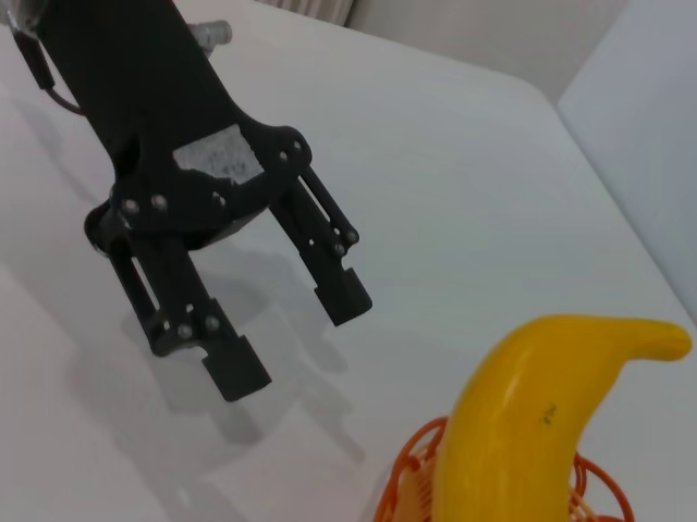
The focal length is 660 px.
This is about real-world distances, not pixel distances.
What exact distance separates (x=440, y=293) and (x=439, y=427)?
0.097m

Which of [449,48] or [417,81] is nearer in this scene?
[417,81]

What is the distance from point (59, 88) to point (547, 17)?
873mm

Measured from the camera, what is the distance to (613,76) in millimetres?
610

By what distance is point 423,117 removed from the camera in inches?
21.26

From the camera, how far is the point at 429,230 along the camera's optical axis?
17.22 inches

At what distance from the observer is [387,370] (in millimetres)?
338

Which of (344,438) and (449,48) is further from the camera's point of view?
(449,48)

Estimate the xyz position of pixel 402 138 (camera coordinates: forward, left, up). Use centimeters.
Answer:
(50.5, -3.6, 9.5)

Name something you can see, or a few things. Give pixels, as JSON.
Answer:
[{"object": "banana", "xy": [523, 418]}]

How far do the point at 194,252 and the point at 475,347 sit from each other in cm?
16.4

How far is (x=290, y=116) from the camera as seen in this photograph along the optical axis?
46.5cm

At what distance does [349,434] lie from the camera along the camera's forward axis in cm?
30.3

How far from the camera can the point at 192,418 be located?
27.9cm

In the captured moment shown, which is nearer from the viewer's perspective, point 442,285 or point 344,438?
point 344,438

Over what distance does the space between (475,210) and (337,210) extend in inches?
9.18

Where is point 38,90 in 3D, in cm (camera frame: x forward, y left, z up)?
(38.3, 18.2, 9.9)

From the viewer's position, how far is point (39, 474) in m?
0.241
